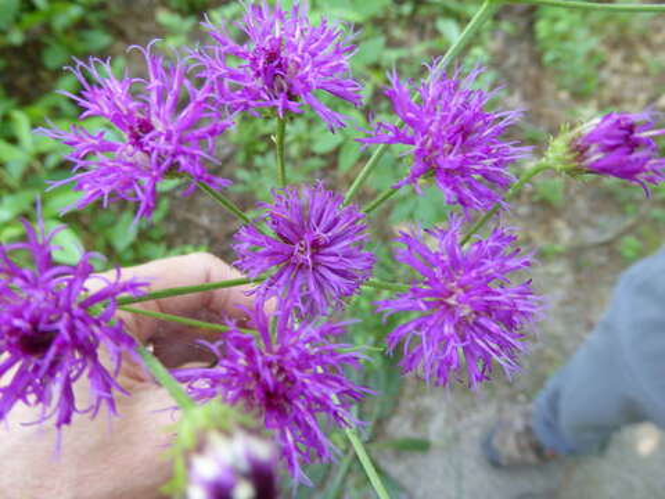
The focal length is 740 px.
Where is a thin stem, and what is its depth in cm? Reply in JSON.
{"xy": [187, 290], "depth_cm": 11.8}
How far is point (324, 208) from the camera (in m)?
0.128
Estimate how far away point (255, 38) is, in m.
0.132
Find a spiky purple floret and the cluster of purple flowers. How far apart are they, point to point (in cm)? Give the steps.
Spiky purple floret: at (140, 132), depth ≈ 12.3 cm
Cluster of purple flowers: at (284, 380), depth ≈ 11.9 cm
Gap in the image plane ≈ 4.7 cm
Depth gap = 12.3 - 11.9 = 0.4 cm
Distance = sqrt(gap in the image plane^2 + depth gap^2) = sqrt(4.7^2 + 0.4^2) = 4.7 cm
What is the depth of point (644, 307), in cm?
18.1
